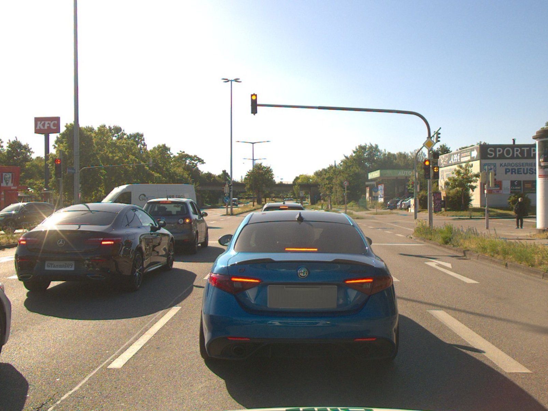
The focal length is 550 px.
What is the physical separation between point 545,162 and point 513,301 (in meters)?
15.6

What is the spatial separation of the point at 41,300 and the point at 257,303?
5363 mm

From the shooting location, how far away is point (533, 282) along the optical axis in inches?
437

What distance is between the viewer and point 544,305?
27.6 ft

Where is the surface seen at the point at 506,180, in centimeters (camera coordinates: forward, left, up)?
(5461, -2337, 241)

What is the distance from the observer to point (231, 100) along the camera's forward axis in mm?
61636

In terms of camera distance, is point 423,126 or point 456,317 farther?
point 423,126

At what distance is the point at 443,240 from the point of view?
64.4 ft

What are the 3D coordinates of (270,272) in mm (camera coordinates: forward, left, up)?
(4583, 29, -530)

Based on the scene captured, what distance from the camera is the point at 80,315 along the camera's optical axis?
7.73 metres

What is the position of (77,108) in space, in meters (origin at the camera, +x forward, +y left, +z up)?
(25.94, 9.03, 4.29)

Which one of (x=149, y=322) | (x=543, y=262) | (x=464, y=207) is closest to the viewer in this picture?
(x=149, y=322)

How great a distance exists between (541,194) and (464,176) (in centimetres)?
3157

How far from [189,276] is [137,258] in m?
2.15

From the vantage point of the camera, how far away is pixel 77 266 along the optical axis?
28.3ft

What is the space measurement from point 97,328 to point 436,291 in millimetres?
5821

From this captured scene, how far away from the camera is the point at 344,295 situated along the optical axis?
461 cm

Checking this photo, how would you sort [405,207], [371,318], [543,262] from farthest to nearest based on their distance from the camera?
[405,207] → [543,262] → [371,318]

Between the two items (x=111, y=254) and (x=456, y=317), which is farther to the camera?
(x=111, y=254)

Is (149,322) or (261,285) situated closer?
(261,285)

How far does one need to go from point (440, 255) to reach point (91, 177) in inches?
2440

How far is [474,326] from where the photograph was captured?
7043 mm

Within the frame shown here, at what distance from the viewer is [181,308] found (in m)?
8.01
